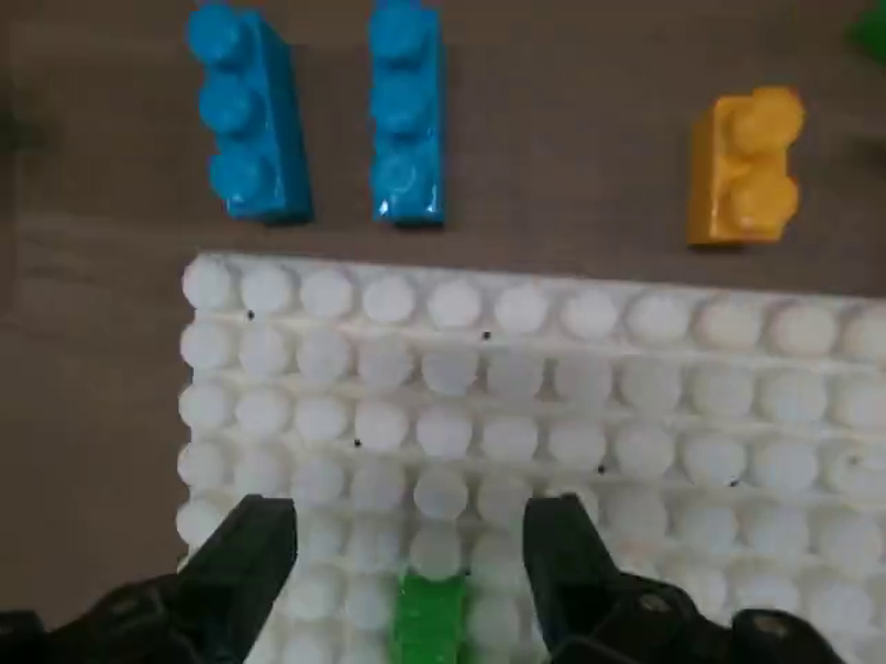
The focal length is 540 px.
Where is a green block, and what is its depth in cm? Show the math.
Position in the image: (429, 614)
Edges: (394, 617), (461, 621)
Size in pixels = √((461 − 394)² + (621 − 617)²) = 67 px
True size ≈ 3.0 cm
Distance = focal length × true size ÷ size in pixels = 540 × 3.0 ÷ 67 = 24.2 cm
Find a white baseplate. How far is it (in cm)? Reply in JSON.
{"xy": [404, 400], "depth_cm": 26.9}
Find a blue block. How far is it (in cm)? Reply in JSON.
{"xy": [247, 96], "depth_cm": 24.3}
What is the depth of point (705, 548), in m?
0.249
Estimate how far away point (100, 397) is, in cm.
32.2
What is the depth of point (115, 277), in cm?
31.5
